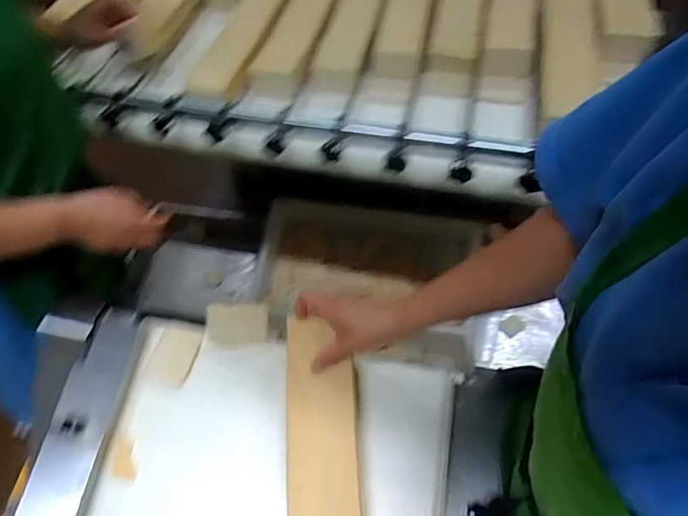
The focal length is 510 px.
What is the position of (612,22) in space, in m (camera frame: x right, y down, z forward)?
(0.537, -0.473, 1.060)

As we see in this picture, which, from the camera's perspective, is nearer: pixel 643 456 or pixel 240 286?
pixel 643 456

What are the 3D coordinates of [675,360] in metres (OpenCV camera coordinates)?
(0.155, 0.048, 0.249)

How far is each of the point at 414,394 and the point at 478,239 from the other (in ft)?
3.850

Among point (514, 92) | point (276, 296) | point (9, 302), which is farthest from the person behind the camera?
point (276, 296)

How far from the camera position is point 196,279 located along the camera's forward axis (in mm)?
1769

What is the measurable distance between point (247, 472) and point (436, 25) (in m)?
0.970

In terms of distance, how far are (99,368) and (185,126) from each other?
413 mm

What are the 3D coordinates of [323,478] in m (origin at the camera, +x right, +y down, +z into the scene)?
(-0.023, 0.242, 0.560)

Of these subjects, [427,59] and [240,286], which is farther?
[240,286]

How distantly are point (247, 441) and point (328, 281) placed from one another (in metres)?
1.066

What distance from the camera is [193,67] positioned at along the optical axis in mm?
1118

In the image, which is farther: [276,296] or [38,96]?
[276,296]

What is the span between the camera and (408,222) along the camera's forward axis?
163.6 centimetres

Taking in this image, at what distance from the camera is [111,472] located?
0.600 meters

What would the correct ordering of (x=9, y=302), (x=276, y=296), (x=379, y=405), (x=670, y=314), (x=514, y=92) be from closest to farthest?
(x=670, y=314)
(x=379, y=405)
(x=9, y=302)
(x=514, y=92)
(x=276, y=296)

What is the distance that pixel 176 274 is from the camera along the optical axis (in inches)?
68.83

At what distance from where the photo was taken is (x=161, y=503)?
2.013ft

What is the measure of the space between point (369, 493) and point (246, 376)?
0.206m

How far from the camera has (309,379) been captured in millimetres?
580

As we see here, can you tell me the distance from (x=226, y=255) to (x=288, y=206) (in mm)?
354

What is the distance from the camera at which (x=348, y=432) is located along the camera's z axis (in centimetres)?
58.5

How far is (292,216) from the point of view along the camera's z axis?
1.644 metres
